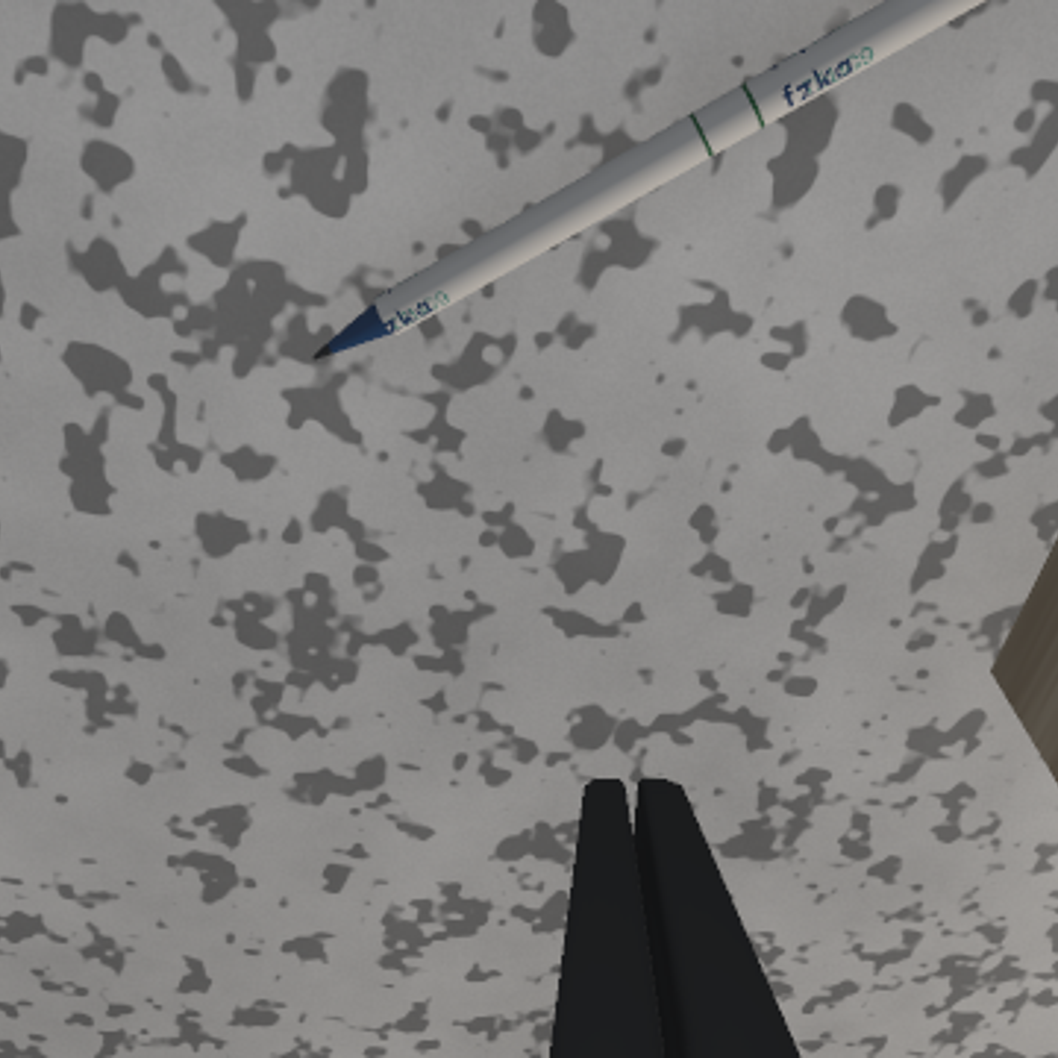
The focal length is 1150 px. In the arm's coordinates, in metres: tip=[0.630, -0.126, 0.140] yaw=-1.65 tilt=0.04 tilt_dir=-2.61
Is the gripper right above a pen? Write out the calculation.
Pen: at (650, 166)
Where the gripper would land: (545, 274)
Offset right in the image: about 0.015 m
Offset up in the image: about 0.020 m
Image right, in the arm's axes = (cos(yaw), sin(yaw)) = (cos(-1.65), sin(-1.65)) = (-0.079, -0.997)
Image up, in the arm's axes = (-sin(yaw), cos(yaw)) = (0.997, -0.079)
Move = offset right * image right + offset up * image up = 0.015 * (-0.079, -0.997) + 0.020 * (0.997, -0.079) = (0.019, -0.017) m
New position = tip + move = (0.630, -0.126) + (0.019, -0.017) = (0.649, -0.143) m
Distance to move = sqrt(0.019^2 + (-0.017)^2) = 0.025 m
Lined up (within 0.02 m)? 0.025 >= 0.02, so no
